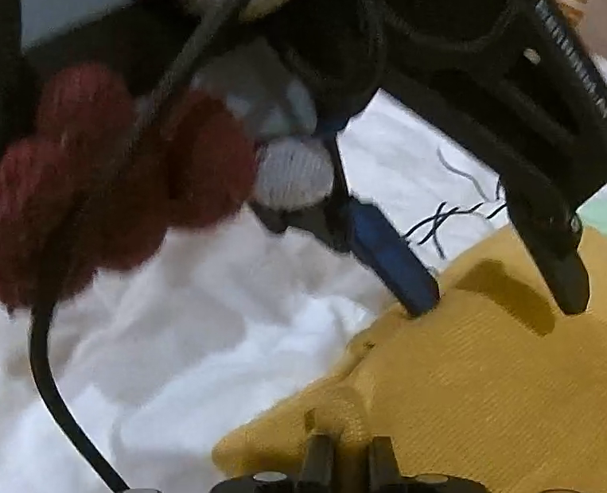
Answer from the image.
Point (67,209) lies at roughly 10.5 cm from the camera.
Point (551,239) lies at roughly 17.0 cm from the camera.
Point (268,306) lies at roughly 24.4 cm from the camera.
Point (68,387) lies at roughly 20.3 cm from the camera.
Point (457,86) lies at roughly 15.2 cm from the camera.
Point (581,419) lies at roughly 18.2 cm from the camera.
